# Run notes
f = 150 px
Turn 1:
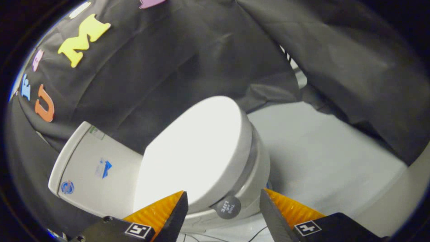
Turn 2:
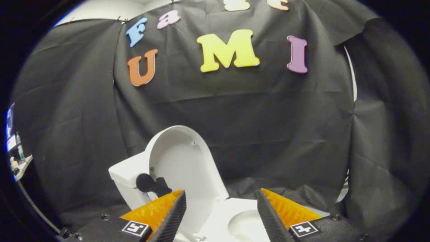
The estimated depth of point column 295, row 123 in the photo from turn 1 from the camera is 70 cm.
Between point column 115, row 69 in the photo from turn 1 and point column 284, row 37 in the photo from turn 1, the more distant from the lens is point column 115, row 69 in the photo from turn 1.
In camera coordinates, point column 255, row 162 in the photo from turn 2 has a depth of 105 cm.
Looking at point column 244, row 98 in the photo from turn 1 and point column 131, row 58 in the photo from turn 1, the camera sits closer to point column 131, row 58 in the photo from turn 1.
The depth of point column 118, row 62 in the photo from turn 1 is 69 cm.
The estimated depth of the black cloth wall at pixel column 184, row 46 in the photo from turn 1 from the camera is 78 cm.
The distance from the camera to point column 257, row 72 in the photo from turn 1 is 90 cm.
